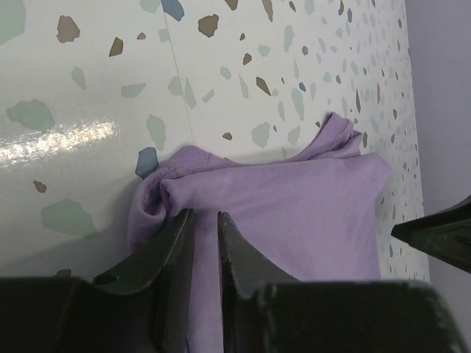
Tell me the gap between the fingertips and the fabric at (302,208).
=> Approx. 9.3 cm.
